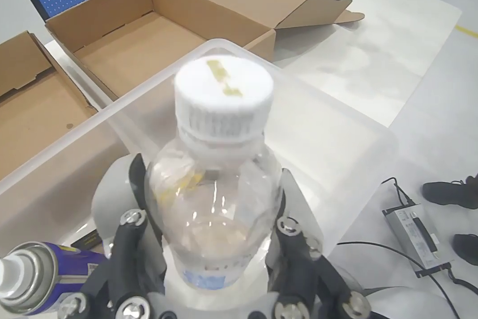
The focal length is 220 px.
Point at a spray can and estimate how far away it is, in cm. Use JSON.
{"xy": [30, 281], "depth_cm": 11.6}
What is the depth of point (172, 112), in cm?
23.4
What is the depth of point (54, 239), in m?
0.23
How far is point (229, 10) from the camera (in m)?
0.31
